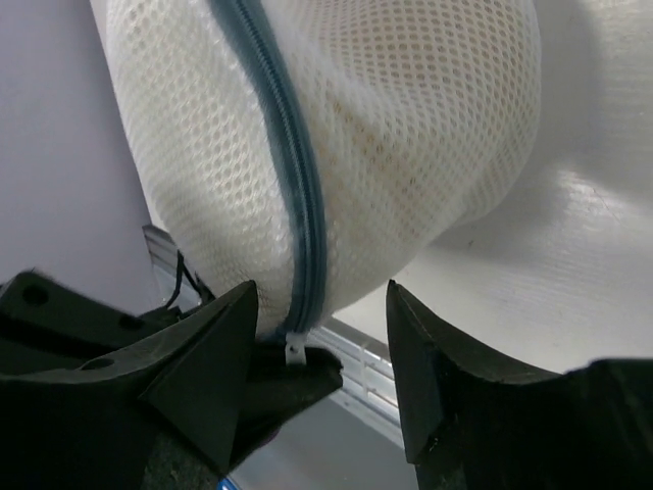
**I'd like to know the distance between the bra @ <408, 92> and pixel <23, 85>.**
616 millimetres

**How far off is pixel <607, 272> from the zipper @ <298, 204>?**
163 millimetres

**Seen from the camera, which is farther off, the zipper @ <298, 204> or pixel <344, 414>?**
Pixel <344, 414>

